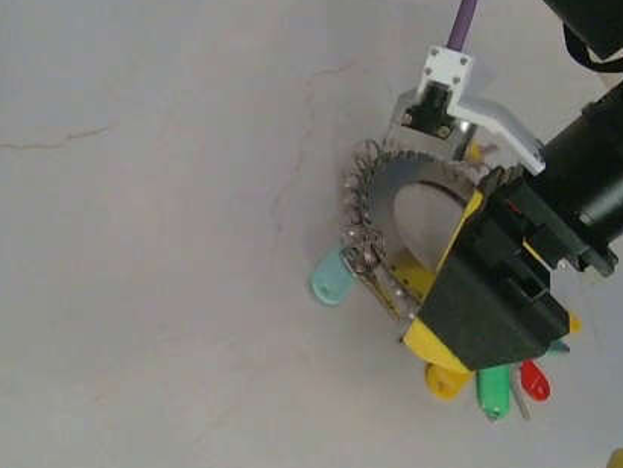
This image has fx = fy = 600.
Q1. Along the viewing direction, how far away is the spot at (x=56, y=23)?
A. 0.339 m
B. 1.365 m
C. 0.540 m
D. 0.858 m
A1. A

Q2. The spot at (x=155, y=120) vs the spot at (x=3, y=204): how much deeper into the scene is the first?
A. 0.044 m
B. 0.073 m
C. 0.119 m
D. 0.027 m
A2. B

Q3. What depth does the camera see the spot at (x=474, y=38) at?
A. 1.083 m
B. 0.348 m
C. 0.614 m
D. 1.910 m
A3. C

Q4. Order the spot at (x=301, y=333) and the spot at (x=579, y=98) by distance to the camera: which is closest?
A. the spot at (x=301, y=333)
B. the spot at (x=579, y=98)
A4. A

